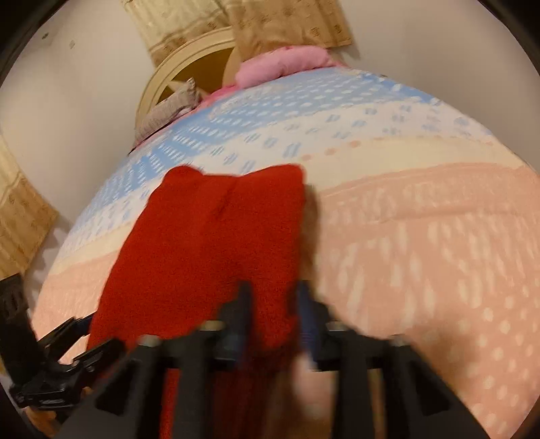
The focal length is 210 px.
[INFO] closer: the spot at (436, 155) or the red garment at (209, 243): red garment at (209, 243)
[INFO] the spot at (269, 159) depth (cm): 28
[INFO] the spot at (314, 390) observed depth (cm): 9
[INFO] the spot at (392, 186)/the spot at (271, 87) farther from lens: spot at (271, 87)
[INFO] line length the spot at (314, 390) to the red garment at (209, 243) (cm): 12
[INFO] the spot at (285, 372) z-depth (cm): 10
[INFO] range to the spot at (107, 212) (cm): 46
